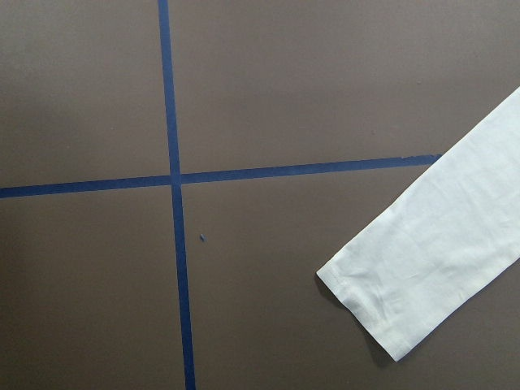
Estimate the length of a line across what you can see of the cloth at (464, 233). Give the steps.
Actual span ≈ 12.6 cm
Edge pixels: (416, 180), (500, 272)
Span in the image = √((500 - 416)² + (272 - 180)²) = 125 px
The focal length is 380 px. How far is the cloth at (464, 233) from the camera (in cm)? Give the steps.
Distance = focal length × actual span / span in the image = 380 × 12.6 / 125 = 38.3 cm
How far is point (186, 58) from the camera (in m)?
0.388
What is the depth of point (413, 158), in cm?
38.8
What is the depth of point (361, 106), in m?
0.389
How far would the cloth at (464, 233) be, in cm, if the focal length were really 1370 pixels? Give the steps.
Distance = focal length × actual span / span in the image = 1370 × 12.6 / 125 = 138.1 cm
